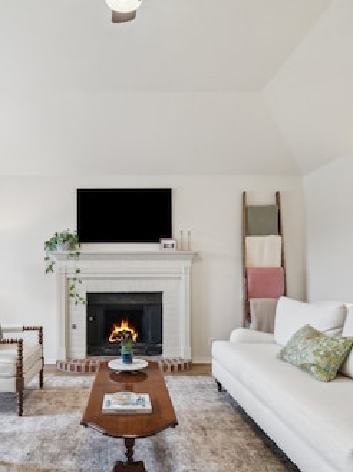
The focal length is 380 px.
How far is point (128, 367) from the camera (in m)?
2.977
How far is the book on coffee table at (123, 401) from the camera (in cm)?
224.4
